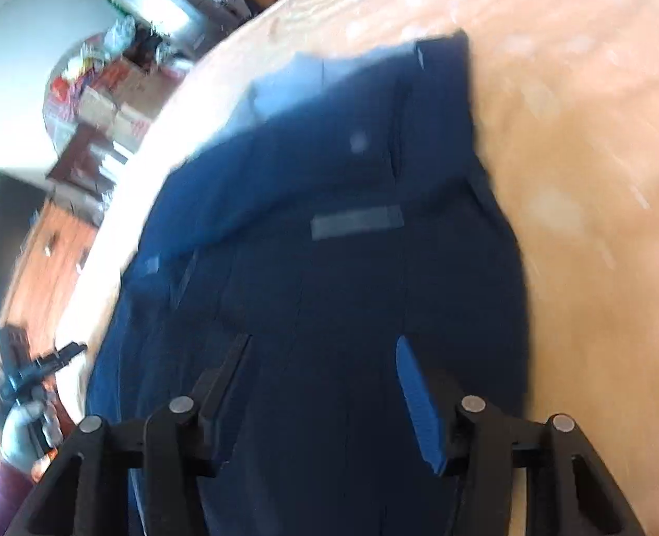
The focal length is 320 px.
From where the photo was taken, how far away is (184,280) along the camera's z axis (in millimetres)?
311

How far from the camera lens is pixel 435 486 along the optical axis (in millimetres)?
109

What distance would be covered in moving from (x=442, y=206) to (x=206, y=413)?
15.2cm

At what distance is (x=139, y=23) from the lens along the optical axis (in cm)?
141.0

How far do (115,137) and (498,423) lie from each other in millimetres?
2020

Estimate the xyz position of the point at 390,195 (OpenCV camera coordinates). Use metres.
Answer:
(0.038, -0.045, 0.195)

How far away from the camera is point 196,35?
1791mm

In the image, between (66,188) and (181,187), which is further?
(66,188)

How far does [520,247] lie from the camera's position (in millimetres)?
137

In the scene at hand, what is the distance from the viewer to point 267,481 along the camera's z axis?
0.153 m

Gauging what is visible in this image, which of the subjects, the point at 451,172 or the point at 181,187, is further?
the point at 181,187

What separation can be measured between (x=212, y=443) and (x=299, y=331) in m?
0.130

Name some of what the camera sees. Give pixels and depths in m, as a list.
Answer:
- garment (329, 257): 0.206 m

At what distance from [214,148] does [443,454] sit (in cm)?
46.6

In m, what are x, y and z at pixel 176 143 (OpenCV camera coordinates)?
(-0.335, -0.272, 0.611)

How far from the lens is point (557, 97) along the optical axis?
0.491ft

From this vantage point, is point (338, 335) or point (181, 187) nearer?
point (338, 335)

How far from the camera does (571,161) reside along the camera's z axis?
0.133 metres
